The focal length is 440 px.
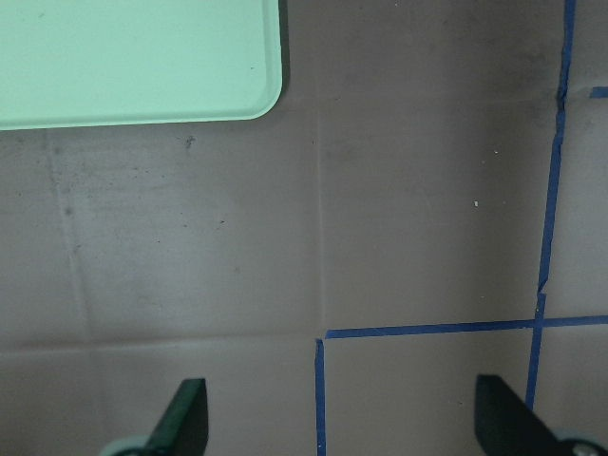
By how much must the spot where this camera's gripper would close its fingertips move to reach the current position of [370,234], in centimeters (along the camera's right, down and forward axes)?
(5.1, -5.1, 28.5)

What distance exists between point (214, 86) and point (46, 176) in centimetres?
18.4

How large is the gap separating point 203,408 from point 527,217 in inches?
15.83

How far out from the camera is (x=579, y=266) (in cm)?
46.1

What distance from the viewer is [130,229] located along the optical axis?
0.434m

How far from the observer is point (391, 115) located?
0.415 m

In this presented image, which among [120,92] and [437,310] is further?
[437,310]

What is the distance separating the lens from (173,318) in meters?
0.461

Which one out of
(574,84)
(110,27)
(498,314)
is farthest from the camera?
(498,314)

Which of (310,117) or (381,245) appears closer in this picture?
(310,117)

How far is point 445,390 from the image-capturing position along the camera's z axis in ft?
1.621

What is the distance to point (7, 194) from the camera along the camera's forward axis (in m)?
0.422

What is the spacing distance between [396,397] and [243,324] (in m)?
0.192

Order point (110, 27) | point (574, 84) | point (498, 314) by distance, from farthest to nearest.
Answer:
point (498, 314)
point (574, 84)
point (110, 27)

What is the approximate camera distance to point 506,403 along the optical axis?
0.125 m

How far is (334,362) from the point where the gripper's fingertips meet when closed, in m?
0.333

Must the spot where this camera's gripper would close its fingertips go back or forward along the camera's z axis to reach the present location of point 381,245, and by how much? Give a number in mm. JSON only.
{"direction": "forward", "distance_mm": 288}

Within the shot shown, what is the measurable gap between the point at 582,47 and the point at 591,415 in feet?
1.345

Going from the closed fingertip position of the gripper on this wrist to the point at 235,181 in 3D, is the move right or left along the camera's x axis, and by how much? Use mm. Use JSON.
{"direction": "left", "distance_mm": 83}

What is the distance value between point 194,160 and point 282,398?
0.277 metres

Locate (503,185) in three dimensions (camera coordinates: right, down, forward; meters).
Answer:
(0.192, -0.039, 0.436)

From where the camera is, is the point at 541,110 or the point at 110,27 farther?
the point at 541,110

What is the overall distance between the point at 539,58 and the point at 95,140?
420mm

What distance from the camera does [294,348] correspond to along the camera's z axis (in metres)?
0.474

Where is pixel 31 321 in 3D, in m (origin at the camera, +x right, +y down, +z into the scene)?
(-0.291, 0.101, 0.457)

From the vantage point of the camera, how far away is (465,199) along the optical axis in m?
0.438

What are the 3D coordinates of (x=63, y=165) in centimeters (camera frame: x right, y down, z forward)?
(-23.4, -5.6, 41.6)
